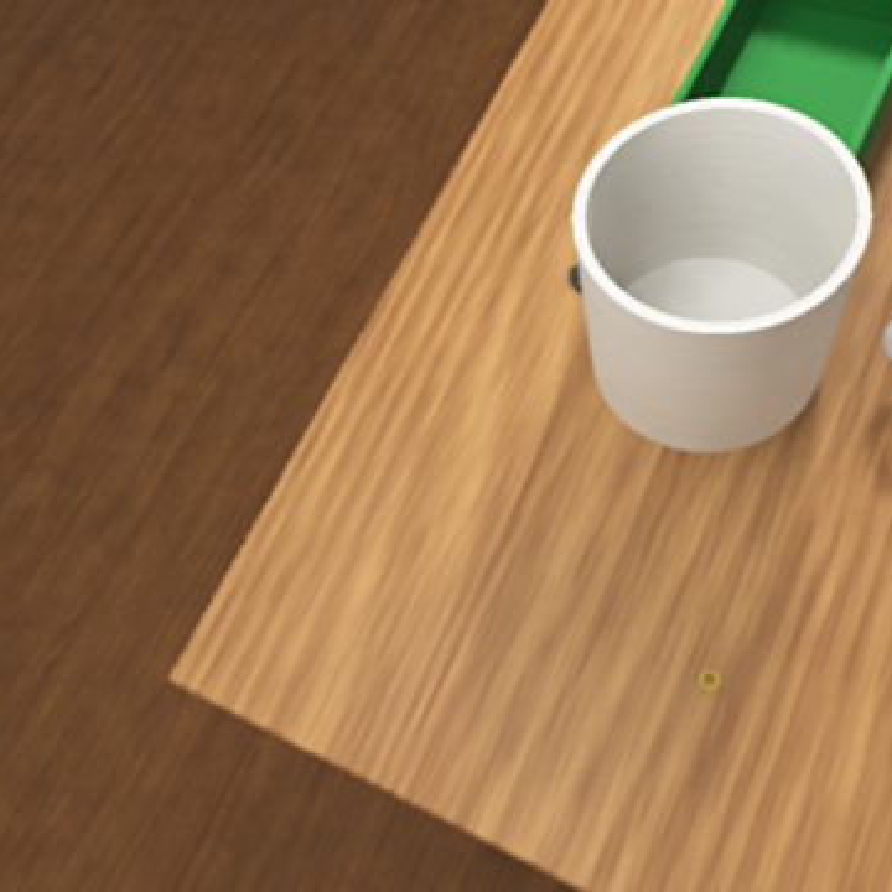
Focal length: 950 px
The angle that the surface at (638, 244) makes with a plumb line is 1 degree.
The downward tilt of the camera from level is 63 degrees.
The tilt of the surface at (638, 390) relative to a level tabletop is 89 degrees.
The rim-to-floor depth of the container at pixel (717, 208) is 12.9 centimeters.
